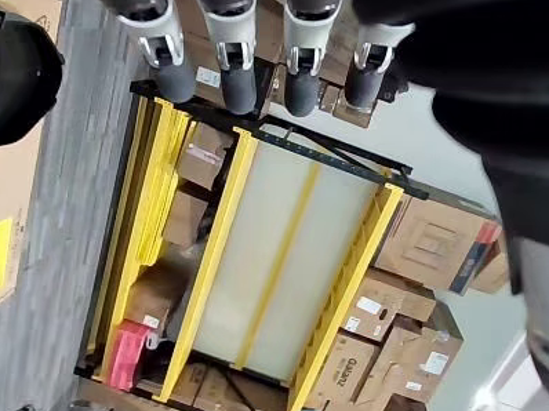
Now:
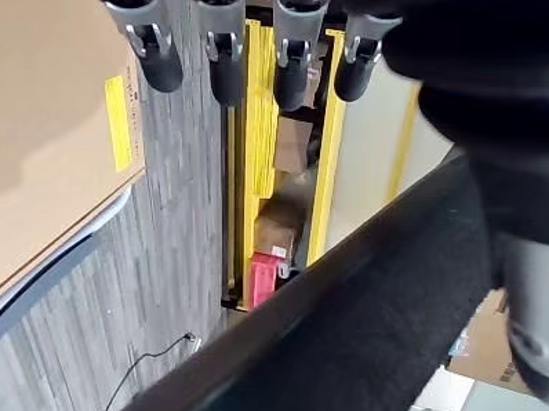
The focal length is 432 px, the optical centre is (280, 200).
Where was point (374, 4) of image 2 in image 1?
on the gripper
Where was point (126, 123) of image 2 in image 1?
[3, 252]
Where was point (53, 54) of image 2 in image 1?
out of view
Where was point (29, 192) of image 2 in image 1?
out of view
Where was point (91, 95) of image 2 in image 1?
out of view
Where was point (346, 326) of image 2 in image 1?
on the gripper
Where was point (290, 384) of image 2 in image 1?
moved
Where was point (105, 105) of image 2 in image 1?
out of view
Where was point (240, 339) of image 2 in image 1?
on the gripper
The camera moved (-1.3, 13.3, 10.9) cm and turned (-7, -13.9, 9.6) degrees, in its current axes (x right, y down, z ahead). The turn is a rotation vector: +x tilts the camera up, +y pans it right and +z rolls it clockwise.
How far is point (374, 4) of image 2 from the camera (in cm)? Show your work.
Same point in image 1: it moves with the camera, so can't triangulate
Depth by eye ≈ 6.5 cm
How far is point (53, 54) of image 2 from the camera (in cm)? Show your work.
Same point in image 1: out of view, so can't triangulate
Depth by eye ≈ 38.8 cm
